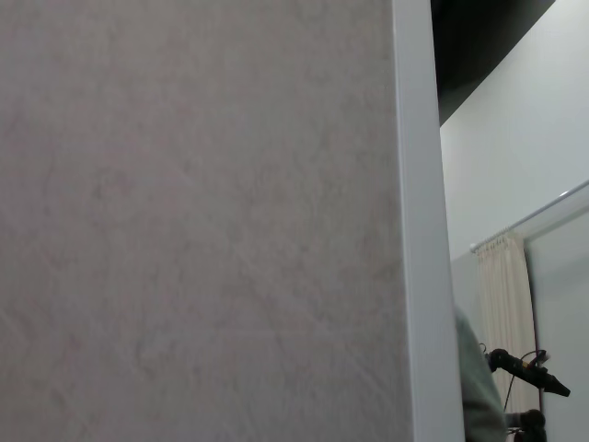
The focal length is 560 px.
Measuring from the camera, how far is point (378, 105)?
30.99 inches

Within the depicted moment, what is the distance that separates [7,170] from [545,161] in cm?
363.5

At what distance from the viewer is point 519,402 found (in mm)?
3574

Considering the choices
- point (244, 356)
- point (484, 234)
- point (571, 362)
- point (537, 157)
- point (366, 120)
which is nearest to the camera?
point (244, 356)

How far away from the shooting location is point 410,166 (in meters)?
0.757

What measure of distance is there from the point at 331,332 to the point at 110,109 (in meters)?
0.385

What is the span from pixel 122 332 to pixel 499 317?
373.6 cm

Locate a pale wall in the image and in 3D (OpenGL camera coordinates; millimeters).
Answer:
(194, 222), at (-126, 0, -667)

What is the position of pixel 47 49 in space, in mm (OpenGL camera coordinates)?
(-318, 218, -707)

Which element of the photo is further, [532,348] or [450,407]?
[532,348]

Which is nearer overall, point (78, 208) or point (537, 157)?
point (78, 208)

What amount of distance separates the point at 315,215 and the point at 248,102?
0.179 metres

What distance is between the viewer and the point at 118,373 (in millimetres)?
590

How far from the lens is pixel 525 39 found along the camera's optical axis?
4.103 metres

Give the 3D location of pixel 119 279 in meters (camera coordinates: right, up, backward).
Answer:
(-0.202, -0.064, -0.625)

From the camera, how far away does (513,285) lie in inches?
150.36

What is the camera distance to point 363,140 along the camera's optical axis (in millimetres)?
762

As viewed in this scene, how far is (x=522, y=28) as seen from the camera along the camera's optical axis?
4182 mm
